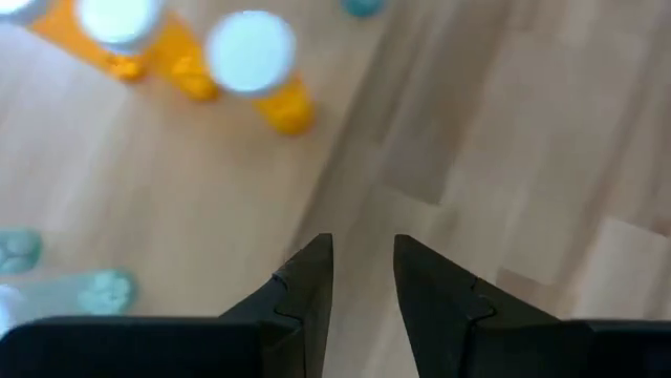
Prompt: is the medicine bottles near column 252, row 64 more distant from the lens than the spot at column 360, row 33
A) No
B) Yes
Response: A

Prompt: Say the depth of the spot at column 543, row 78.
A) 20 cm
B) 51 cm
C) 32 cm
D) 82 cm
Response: A

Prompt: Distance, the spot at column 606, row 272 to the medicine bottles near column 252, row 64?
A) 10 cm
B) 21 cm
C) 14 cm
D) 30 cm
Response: B

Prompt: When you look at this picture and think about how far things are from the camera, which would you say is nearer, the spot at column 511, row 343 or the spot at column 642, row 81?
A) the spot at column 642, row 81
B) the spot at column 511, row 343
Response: B

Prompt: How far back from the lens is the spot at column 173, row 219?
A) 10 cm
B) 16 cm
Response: B

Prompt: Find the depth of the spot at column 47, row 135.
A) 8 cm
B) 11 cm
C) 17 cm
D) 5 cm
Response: C

